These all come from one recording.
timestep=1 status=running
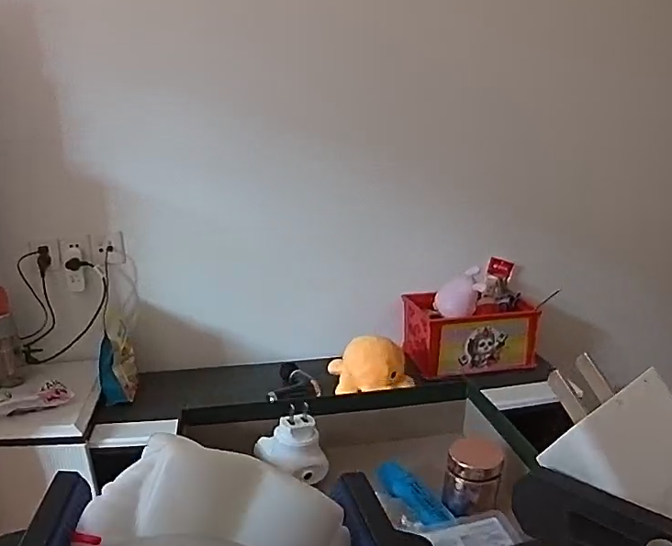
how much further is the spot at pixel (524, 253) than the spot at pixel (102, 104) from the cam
Around 1.1 ft
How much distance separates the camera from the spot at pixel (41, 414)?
Around 3.7 ft
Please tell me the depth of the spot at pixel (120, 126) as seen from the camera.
Around 4.4 ft
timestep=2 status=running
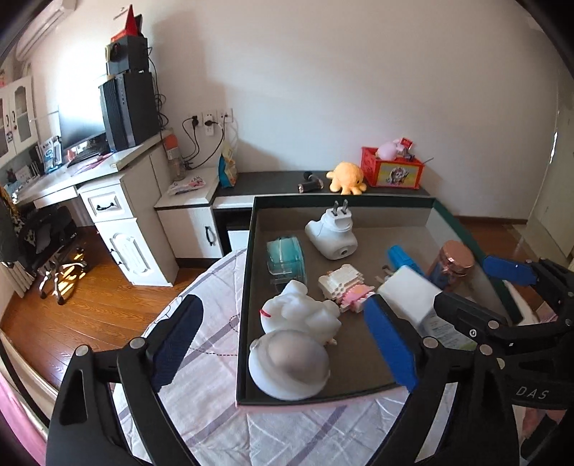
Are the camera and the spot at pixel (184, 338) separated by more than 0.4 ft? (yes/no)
No
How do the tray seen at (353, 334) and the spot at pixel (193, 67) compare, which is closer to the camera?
The tray seen at (353, 334)
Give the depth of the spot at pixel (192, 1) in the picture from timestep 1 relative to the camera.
Around 4.3 ft
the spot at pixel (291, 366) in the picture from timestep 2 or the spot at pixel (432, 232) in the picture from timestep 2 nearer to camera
The spot at pixel (291, 366) in the picture from timestep 2
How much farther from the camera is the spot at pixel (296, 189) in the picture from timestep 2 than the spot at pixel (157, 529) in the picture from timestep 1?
3.3 ft
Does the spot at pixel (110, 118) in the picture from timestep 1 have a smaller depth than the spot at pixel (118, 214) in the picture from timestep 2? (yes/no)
No
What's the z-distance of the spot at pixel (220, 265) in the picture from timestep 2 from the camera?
Around 0.9 ft
